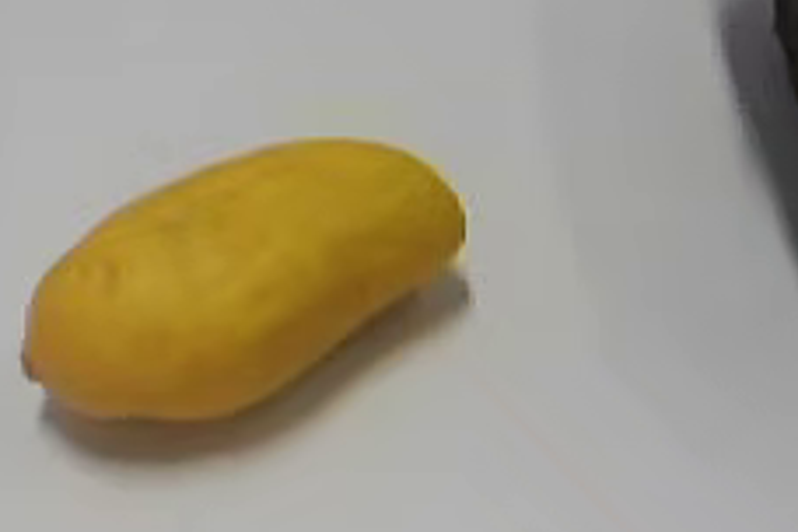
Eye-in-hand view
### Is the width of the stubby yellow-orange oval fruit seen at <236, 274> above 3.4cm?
yes

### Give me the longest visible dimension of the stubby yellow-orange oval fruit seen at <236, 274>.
roughly 12cm

